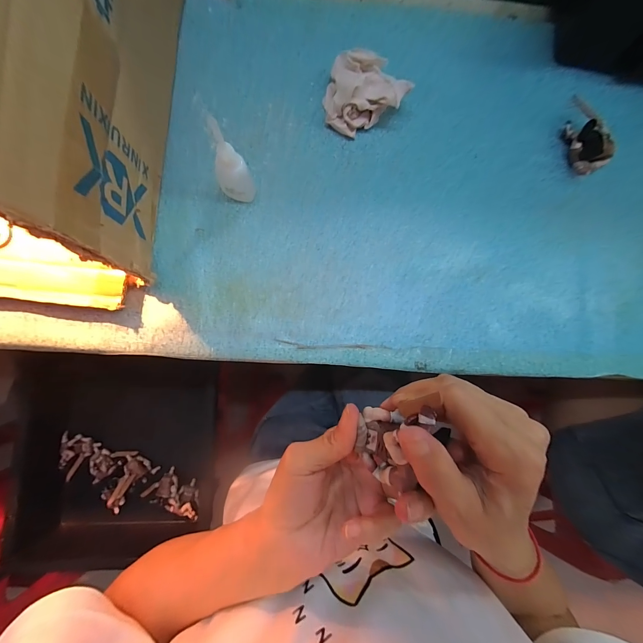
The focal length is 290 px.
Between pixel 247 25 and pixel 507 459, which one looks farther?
pixel 247 25

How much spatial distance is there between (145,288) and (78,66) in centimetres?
16.5

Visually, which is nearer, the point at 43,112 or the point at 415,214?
the point at 43,112

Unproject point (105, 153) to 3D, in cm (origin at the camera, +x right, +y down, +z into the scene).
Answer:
(-15.4, -12.0, 20.5)

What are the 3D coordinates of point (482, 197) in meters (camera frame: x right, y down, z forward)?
(0.179, -0.139, 0.320)

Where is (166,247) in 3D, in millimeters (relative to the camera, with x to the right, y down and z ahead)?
(-155, -74, 287)

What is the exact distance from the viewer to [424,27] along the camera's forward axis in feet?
1.06

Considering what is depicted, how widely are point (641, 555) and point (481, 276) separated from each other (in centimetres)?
53.4

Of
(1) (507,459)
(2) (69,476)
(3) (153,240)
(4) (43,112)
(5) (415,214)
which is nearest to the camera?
(1) (507,459)

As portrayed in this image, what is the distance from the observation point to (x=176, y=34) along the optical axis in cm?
30.5

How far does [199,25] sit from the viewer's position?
310 mm

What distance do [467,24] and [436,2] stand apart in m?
0.04

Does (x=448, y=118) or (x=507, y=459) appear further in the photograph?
(x=448, y=118)

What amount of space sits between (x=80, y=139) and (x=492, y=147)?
381 mm

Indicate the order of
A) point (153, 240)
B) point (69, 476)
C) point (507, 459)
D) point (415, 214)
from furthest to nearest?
point (69, 476) → point (415, 214) → point (153, 240) → point (507, 459)

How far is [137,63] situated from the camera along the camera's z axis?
239 mm

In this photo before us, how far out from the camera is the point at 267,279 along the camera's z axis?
0.29m

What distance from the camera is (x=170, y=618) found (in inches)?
8.59

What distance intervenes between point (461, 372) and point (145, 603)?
13.51 inches

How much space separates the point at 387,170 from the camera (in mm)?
313

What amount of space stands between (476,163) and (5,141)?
1.250 ft

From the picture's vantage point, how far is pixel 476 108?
0.33 metres

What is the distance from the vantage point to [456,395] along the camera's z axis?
5.73 inches
